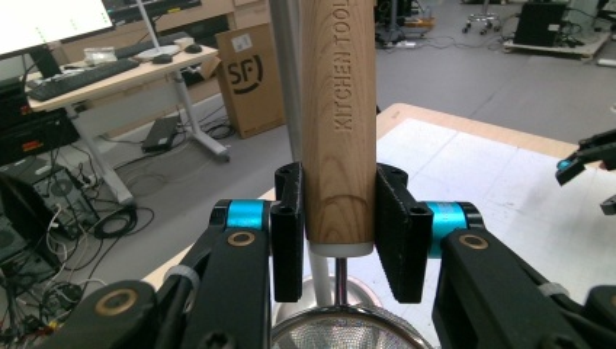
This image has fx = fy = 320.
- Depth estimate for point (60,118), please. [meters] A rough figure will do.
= 2.20
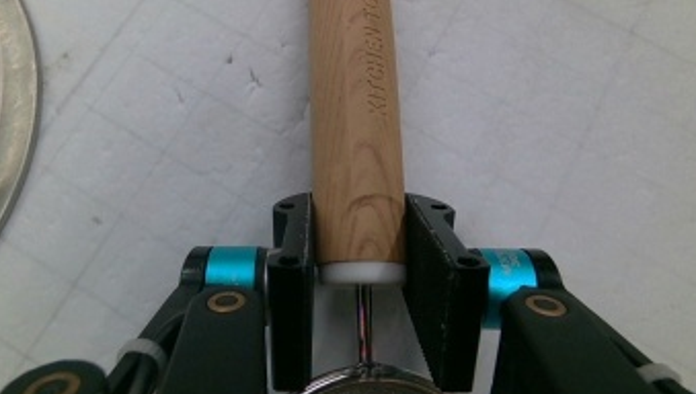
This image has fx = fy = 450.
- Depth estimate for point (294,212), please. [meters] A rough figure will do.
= 0.09
